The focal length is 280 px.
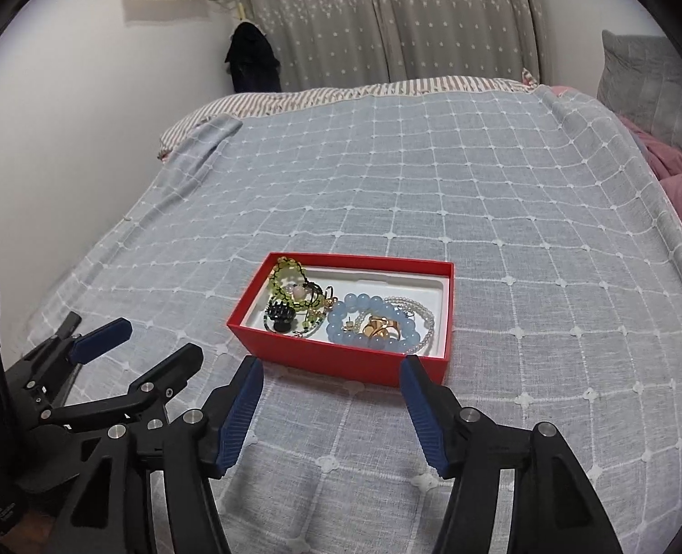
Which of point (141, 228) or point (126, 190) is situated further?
point (126, 190)

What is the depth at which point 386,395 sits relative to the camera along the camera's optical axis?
8.18 inches

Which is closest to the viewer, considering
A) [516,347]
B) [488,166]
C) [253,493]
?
[253,493]

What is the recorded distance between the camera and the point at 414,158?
57.0cm

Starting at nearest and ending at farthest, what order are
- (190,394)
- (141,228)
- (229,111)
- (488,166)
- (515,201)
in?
(190,394) → (515,201) → (488,166) → (141,228) → (229,111)

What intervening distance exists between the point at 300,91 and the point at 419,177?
7.916 feet

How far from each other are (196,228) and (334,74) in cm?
224.5

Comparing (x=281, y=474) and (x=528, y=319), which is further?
(x=528, y=319)

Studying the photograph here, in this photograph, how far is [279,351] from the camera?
0.740 feet

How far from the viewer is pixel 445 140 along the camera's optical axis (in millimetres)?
574

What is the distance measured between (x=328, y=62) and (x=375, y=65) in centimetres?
44.9

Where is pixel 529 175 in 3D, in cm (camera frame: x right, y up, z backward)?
(38.2, 21.0, -44.4)

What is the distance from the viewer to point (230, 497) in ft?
0.500

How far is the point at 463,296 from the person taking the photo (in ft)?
0.886

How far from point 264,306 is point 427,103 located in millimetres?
728

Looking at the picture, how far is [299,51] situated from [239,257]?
2569mm

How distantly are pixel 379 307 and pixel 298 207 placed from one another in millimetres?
313

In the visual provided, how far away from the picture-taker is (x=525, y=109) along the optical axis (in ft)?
1.692

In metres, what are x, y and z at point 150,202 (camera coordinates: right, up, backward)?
(-0.608, 0.248, -0.720)

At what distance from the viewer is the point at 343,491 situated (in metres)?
0.154

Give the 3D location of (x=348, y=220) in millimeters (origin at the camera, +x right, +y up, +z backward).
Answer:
(12, 85, -414)

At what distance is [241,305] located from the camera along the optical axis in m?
0.240

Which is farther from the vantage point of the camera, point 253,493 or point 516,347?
point 516,347
